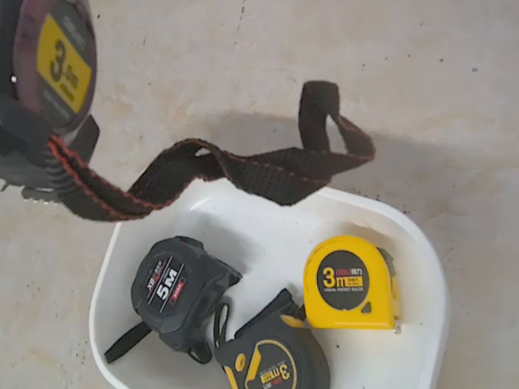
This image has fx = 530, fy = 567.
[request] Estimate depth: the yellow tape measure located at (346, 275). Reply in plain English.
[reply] The yellow tape measure located at (346, 275) sits 0.330 metres from the camera.
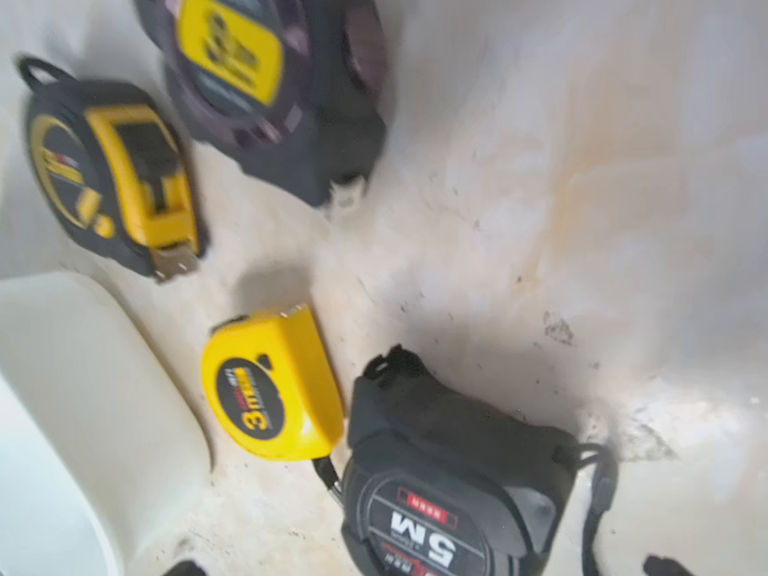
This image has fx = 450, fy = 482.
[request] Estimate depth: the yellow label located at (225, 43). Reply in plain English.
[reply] The yellow label located at (225, 43) sits 0.112 metres from the camera.
